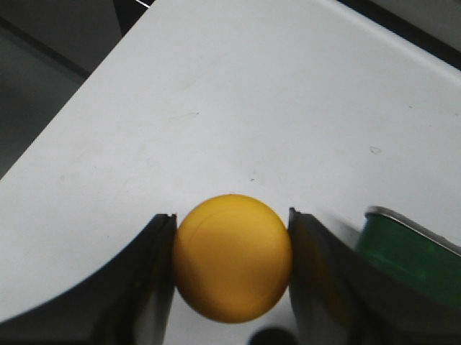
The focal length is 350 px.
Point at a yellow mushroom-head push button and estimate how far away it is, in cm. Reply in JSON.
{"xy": [233, 246], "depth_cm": 11.0}
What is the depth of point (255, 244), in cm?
11.1
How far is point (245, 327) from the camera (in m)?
0.248
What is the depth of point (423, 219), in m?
0.286
